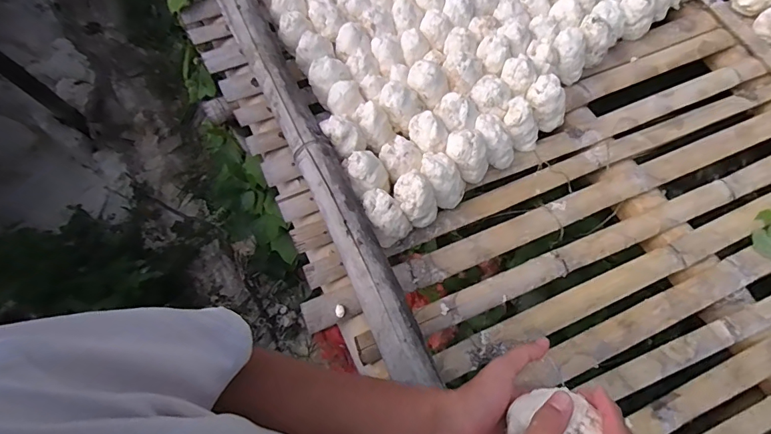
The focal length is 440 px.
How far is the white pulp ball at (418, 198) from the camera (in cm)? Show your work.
Edge pixels: (402, 174), (432, 223)
Physical size ≈ 9.1 cm
Size in pixels = sqrt((432 - 402)^2 + (223 - 174)^2) = 57 px
Distance from the camera = focal length * physical size / size in pixels = 440 * 9.1 / 57 = 70.2 cm
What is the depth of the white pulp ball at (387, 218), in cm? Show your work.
Edge pixels: (369, 190), (399, 240)
Physical size ≈ 9.1 cm
Size in pixels = sqrt((399 - 369)^2 + (240 - 190)^2) = 58 px
Distance from the camera = focal length * physical size / size in pixels = 440 * 9.1 / 58 = 69.0 cm
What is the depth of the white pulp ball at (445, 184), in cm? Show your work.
Edge pixels: (426, 152), (453, 208)
Physical size ≈ 10.3 cm
Size in pixels = sqrt((453 - 426)^2 + (208 - 152)^2) = 62 px
Distance from the camera = focal length * physical size / size in pixels = 440 * 10.3 / 62 = 73.1 cm
